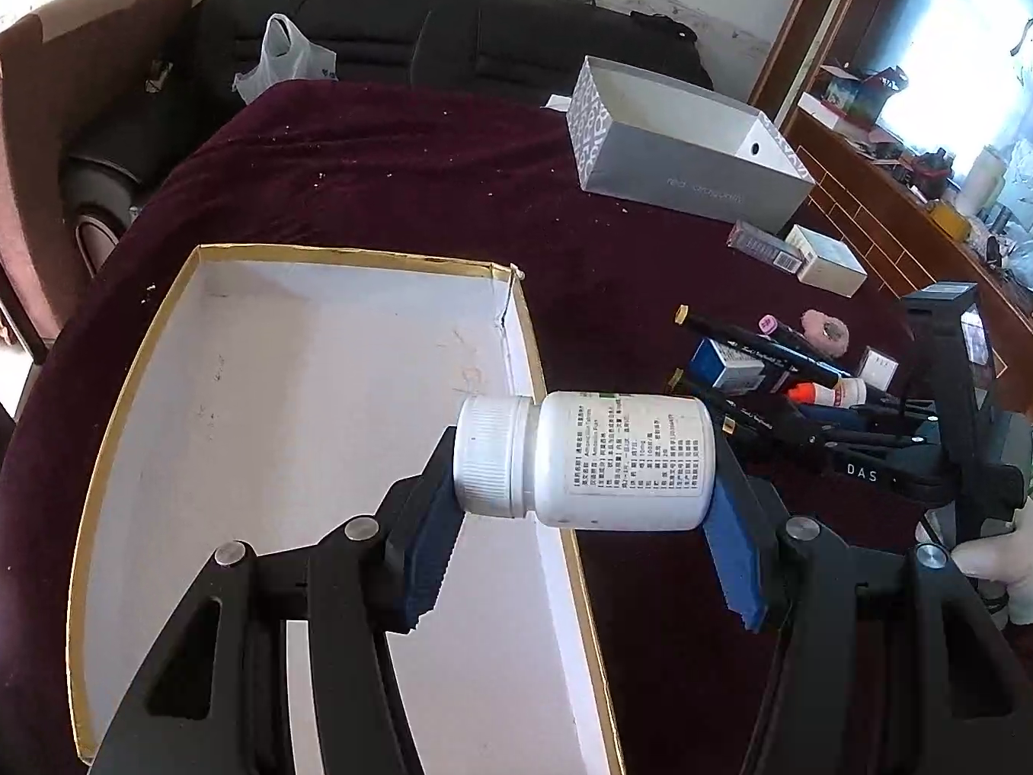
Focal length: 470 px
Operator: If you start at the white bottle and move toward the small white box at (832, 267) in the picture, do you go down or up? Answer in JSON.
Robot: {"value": "up"}
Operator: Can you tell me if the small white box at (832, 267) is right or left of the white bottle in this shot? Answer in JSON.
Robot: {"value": "right"}
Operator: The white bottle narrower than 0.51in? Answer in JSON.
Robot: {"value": false}
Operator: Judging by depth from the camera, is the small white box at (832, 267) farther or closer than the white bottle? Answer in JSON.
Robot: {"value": "farther"}
